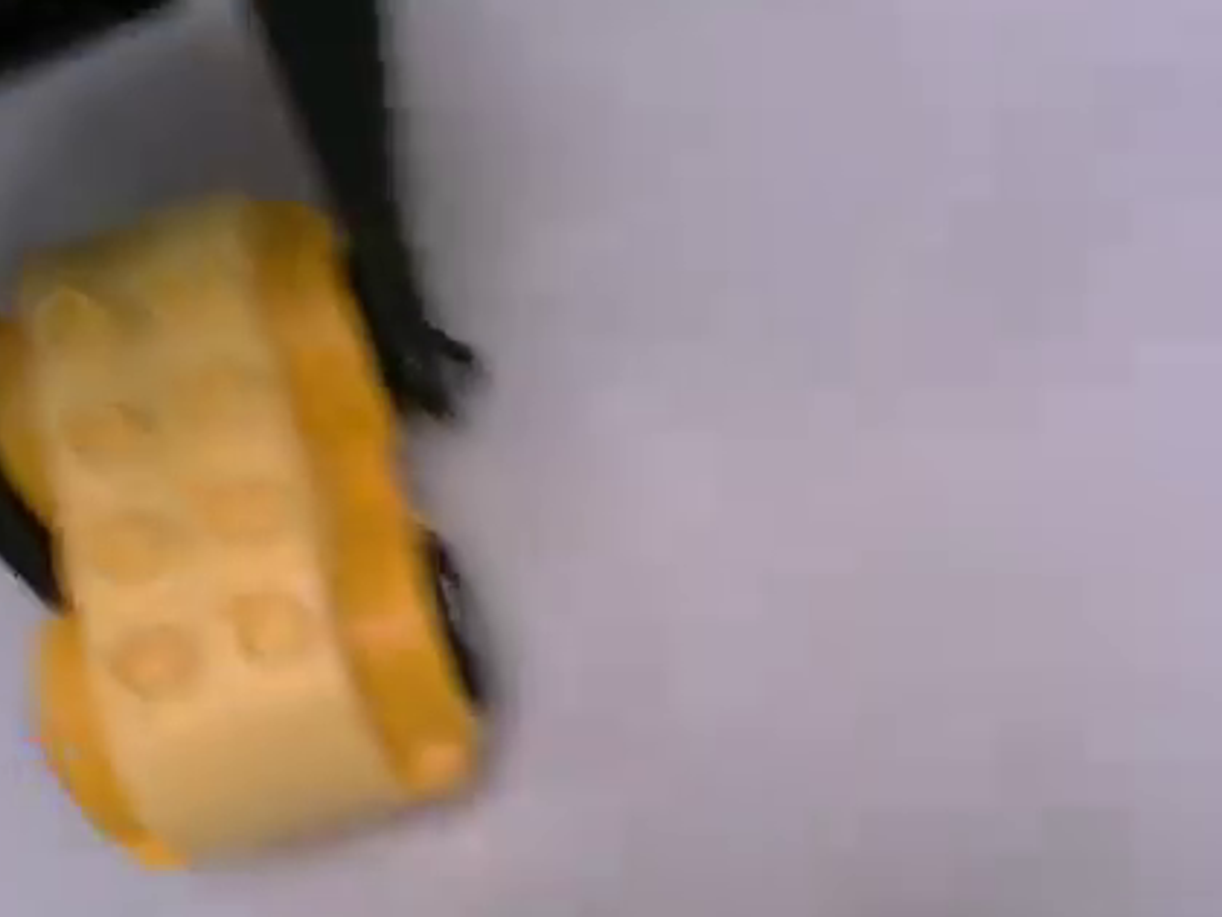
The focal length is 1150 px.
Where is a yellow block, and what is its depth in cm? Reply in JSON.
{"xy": [242, 676], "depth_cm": 14.3}
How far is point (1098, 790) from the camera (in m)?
0.171
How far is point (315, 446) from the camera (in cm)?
15.8
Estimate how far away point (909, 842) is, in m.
0.172
